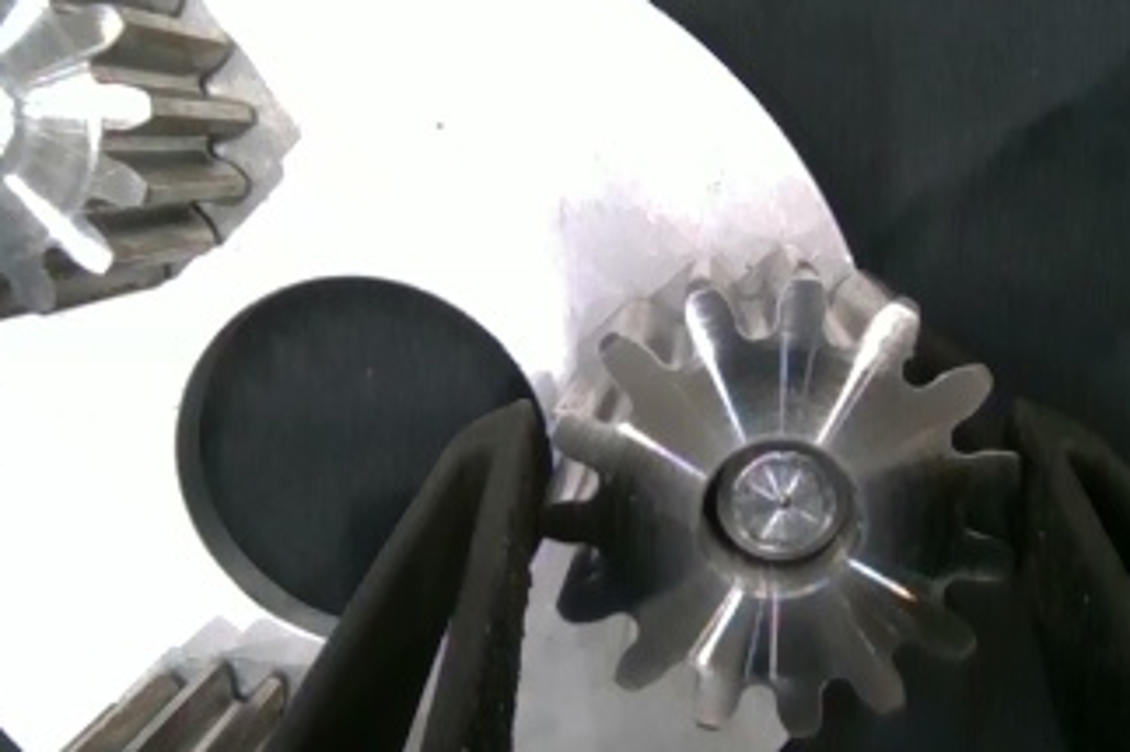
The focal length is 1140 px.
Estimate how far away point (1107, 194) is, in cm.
14.0
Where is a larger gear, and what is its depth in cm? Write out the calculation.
Location: (778, 526)
Edges: (769, 260), (808, 731)
Size in the image = sqrt((808 - 769)^2 + (731 - 260)^2) = 473 px
True size: about 4.8 cm
Distance = focal length * true size / size in the image = 1140 * 4.8 / 473 = 11.6 cm
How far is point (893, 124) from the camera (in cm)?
13.9
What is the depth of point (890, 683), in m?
0.11
